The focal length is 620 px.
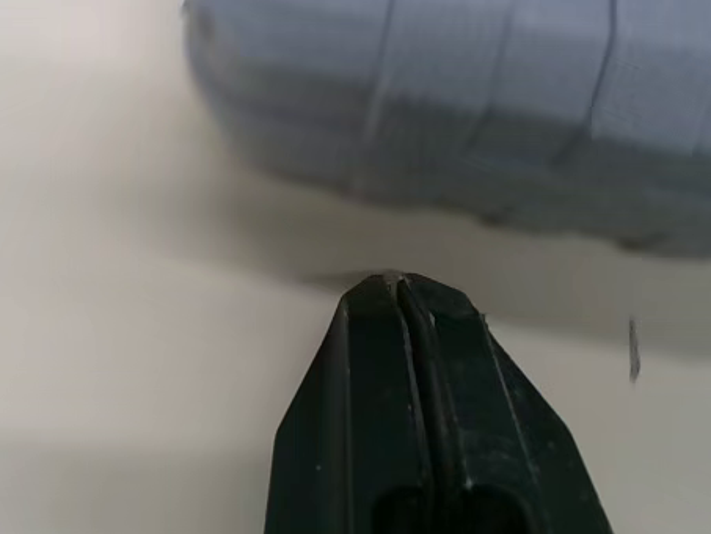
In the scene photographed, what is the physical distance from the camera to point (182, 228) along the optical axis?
0.096 metres

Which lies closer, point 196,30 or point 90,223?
point 196,30

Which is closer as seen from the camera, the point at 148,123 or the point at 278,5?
the point at 278,5

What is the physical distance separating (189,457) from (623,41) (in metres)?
0.077

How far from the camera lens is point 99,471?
0.090 metres

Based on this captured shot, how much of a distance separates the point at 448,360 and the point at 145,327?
0.163ft

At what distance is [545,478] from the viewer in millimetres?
60

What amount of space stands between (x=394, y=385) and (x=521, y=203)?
0.097 feet

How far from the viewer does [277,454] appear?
0.212 feet

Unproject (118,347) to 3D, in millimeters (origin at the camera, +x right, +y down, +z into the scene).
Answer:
(-36, 12, 94)

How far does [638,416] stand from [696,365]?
1.5 cm

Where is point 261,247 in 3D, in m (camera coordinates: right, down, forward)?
(-0.015, -0.003, 0.097)

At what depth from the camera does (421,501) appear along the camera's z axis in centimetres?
5.8

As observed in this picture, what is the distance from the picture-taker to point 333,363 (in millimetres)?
73

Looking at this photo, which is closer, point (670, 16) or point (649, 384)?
point (670, 16)

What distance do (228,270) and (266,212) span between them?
0.036 feet

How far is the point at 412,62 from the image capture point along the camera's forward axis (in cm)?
5.6

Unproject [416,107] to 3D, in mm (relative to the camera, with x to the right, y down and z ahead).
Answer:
(6, -16, 60)

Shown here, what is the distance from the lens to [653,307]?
0.106 meters

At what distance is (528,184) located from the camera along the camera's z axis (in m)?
0.071
